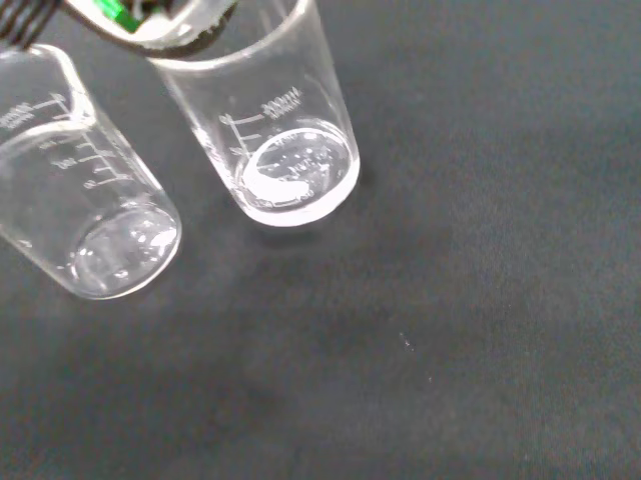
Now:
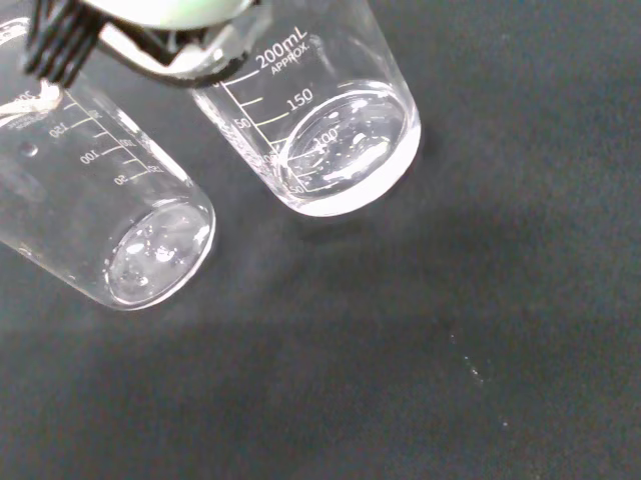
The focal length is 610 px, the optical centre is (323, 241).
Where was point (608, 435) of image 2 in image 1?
[498, 383]
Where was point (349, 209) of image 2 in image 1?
[302, 222]
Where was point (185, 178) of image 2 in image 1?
[156, 187]
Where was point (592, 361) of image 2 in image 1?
[487, 335]
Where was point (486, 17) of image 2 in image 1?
[405, 79]
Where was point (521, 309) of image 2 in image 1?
[438, 300]
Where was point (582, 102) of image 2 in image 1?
[477, 154]
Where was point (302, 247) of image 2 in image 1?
[263, 250]
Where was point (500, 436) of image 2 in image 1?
[426, 387]
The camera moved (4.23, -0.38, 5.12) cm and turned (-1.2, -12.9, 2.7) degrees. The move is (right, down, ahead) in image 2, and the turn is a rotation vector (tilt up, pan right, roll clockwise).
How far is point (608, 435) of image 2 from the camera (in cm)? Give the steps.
Same point in image 1: (498, 383)
Lens distortion: small
With the camera's turn undone = (498, 383) rotated by (1.2, 12.9, -2.7) degrees = (666, 370)
Parallax in y = 370 − 435 = -65 px
Pixels from centre = 370 − 241 = 129 px
Depth = (focal length × move down − pixels from centre × move ahead) ÷ parallax = (610 × (-0.38) − 129 × 5.12) ÷ (-65) = (-231.8 − 660.48) ÷ (-65) = -892.28 ÷ (-65) = 13.7 cm
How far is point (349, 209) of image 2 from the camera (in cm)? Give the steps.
Same point in image 1: (302, 222)
Lens distortion: small
With the camera's turn undone = (302, 222) rotated by (1.2, 12.9, -2.7) degrees = (440, 206)
Parallax in x = 440 − 349 = 91 px
Pixels from centre = 440 − 323 = 117 px
Depth = (focal length × move right − pixels from centre × move ahead) ÷ parallax = (610 × 4.23 − 117 × 5.12) ÷ 91 = (2580.3 − 599.04) ÷ 91 = 1981.26 ÷ 91 = 21.8 cm
